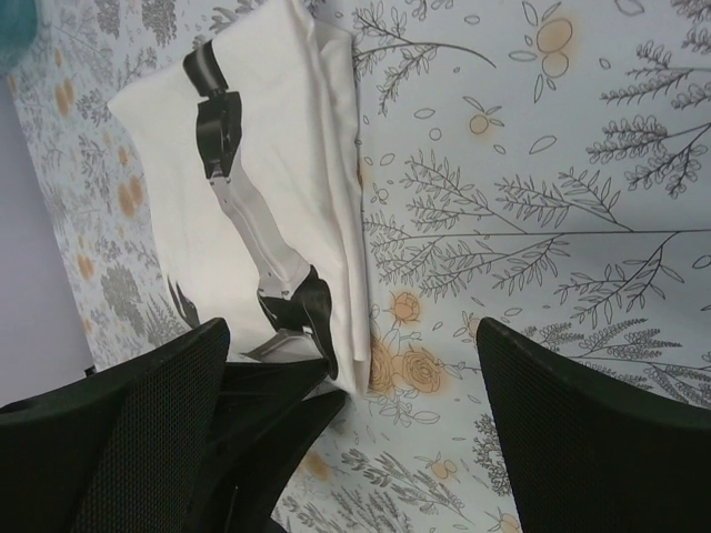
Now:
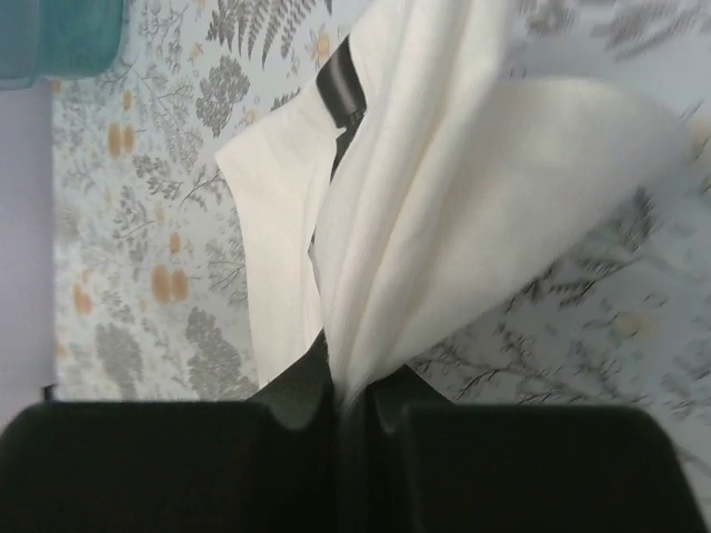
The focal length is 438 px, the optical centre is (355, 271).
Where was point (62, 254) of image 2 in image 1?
[62, 236]
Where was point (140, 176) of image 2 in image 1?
[85, 117]
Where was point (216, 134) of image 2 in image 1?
[117, 36]
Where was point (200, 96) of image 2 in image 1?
[98, 10]
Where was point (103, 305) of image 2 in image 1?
[99, 256]
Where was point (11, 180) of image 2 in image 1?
[2, 184]
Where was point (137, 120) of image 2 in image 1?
[68, 69]
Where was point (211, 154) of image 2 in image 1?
[119, 56]
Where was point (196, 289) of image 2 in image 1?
[146, 183]
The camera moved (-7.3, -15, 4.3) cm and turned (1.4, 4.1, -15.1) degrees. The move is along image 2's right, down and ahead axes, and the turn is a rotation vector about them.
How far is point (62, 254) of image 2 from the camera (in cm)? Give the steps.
In image 1: (62, 236)
Lens distortion: small
Without the rotation = (62, 236) rotated by (-1.4, -4.1, 15.1) degrees = (35, 162)
Disparity in y = 162 - 254 = -92 px
Pixels from centre = 162 - 271 = -109 px
Depth = (focal length · move down - pixels from centre · move ahead) / disparity = (438 · (-15) - (-109) · 4.3) / (-92) = (-6570 - (-468.7)) / (-92) = -6101.3 / (-92) = 66.3 cm
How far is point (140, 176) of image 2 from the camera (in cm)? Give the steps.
In image 1: (85, 117)
Lens distortion: small
Without the rotation = (85, 117) rotated by (-1.4, -4.1, 15.1) degrees = (94, 51)
Disparity in y = 51 - 176 = -125 px
Pixels from centre = 51 - 271 = -220 px
Depth = (focal length · move down - pixels from centre · move ahead) / disparity = (438 · (-15) - (-220) · 4.3) / (-125) = (-6570 - (-946)) / (-125) = -5624 / (-125) = 45.0 cm
